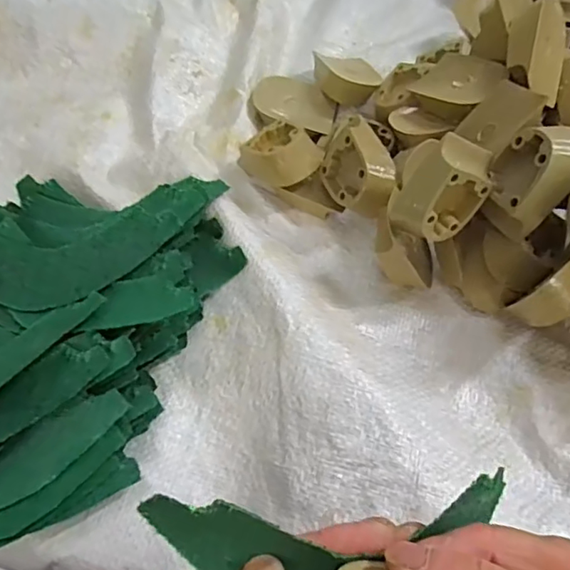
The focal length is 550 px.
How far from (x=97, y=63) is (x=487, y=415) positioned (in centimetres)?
37.0

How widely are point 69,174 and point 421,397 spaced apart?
0.864 feet

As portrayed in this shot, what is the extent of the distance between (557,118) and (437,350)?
16.2cm

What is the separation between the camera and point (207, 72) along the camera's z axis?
1.361 ft

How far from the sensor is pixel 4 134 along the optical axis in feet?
1.28

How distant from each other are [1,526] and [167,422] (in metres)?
0.09

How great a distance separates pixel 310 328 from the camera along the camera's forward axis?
28.8 cm

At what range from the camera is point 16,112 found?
0.41 metres

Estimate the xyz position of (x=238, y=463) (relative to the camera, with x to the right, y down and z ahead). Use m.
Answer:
(-0.024, 0.092, 0.282)

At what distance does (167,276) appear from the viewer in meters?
0.28

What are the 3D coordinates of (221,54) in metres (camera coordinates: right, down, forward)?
(-0.049, -0.178, 0.422)

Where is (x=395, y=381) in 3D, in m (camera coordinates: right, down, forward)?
(0.058, 0.050, 0.286)

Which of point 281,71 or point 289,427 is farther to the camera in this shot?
point 281,71

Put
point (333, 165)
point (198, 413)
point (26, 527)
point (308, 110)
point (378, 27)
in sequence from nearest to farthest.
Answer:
point (26, 527)
point (198, 413)
point (333, 165)
point (308, 110)
point (378, 27)

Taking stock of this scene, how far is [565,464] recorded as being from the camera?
273 millimetres

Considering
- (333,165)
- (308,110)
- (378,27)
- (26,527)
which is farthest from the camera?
(378,27)

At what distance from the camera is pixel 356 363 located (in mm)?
281

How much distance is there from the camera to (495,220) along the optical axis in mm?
290

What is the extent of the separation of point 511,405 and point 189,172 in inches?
9.16

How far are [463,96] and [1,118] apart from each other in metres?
0.32

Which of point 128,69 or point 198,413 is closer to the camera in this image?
point 198,413

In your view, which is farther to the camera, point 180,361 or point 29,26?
point 29,26

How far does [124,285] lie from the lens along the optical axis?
280 millimetres
